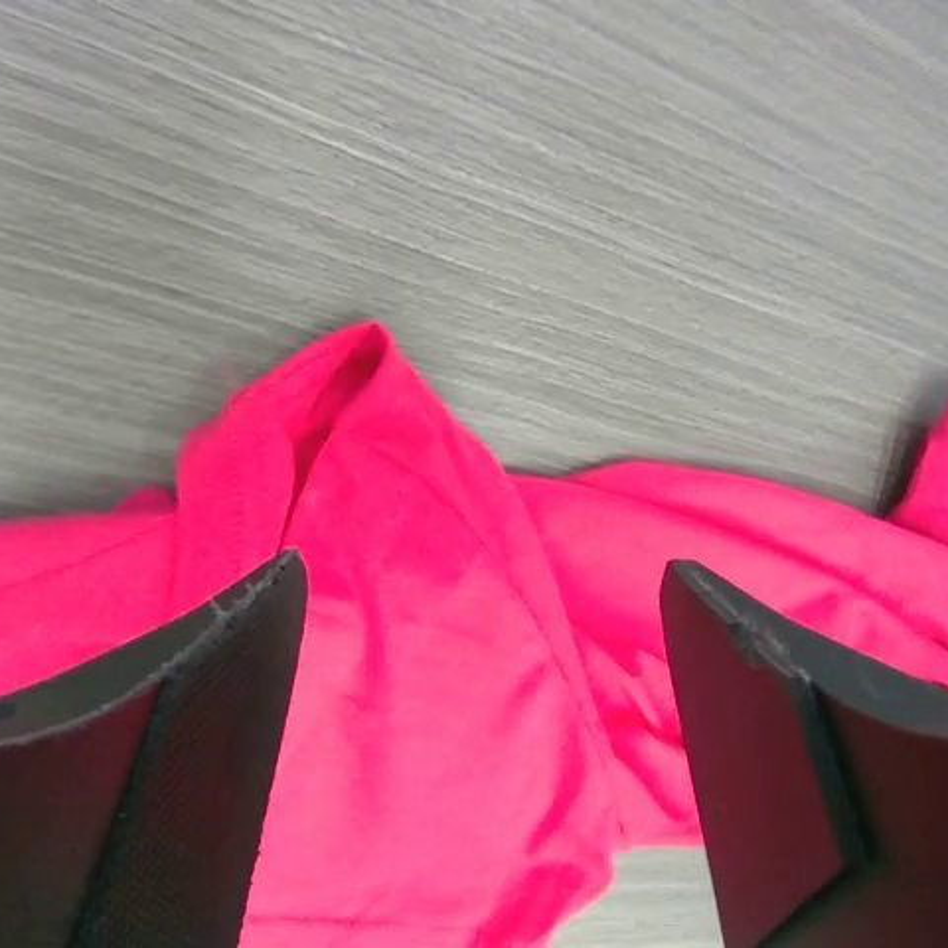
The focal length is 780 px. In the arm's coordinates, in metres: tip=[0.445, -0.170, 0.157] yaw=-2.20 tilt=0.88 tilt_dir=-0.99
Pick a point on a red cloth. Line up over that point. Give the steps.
Red cloth: at (480, 745)
Where the gripper would land: (356, 510)
Error right in the picture ≈ 0.045 m
Error up in the picture ≈ -0.089 m
Picture right, in the arm's axes = (cos(yaw), sin(yaw)) = (cos(-2.20), sin(-2.20)) = (-0.589, -0.808)
Picture up, in the arm's axes = (-sin(yaw), cos(yaw)) = (0.808, -0.589)
Move = error right · picture right + error up · picture up = 0.045 · (-0.589, -0.808) + (-0.089) · (0.808, -0.589) = (-0.098, 0.016) m
New position = tip + move = (0.445, -0.170) + (-0.098, 0.016) = (0.347, -0.154) m
Distance to move = √((-0.098)² + 0.016²) = 0.099 m
Already lined up (within 0.02 m)? 0.099 ≥ 0.02, so no
